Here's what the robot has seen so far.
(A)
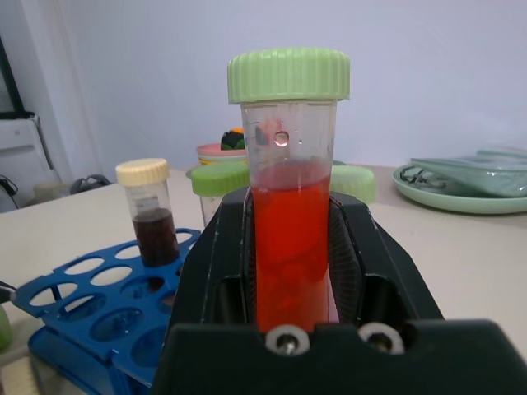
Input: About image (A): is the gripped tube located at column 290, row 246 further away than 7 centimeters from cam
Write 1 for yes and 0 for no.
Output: 1
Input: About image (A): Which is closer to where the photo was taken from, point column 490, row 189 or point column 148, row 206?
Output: point column 148, row 206
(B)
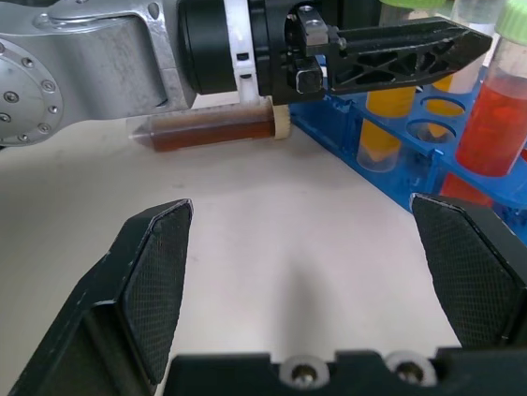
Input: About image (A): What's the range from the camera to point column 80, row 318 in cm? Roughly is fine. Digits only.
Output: 19
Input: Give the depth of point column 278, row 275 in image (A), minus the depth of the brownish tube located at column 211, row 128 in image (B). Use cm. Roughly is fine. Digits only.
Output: -18
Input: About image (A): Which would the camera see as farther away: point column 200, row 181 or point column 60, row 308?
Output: point column 60, row 308
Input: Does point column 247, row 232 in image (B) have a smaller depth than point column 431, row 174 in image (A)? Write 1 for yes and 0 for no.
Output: 1
